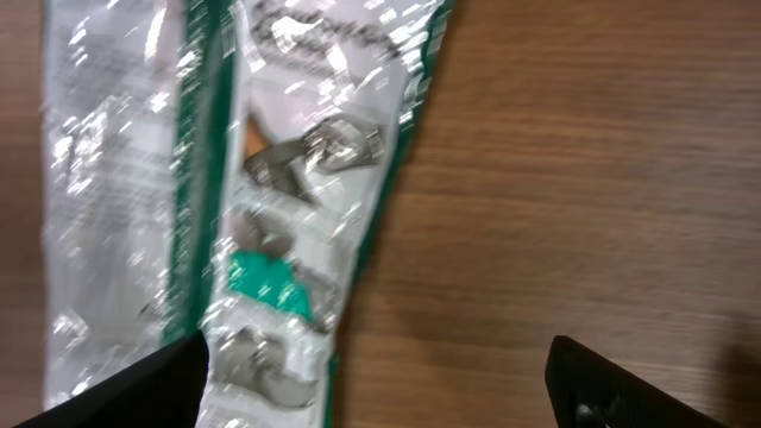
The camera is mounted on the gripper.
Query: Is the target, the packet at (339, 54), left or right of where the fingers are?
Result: Relative to the gripper, the packet at (339, 54) is on the left.
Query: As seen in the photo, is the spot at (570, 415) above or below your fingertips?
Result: The spot at (570, 415) appears below the fingertips in the photo.
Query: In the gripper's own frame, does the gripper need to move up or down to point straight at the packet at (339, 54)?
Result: To aim directly at the packet at (339, 54), the end effector must shift, in its own frame, up.
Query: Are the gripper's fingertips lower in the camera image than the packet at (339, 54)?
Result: Yes.
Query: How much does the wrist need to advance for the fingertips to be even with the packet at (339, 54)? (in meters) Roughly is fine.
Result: To be level with the packet at (339, 54), the gripper must still advance 0.08 meters.
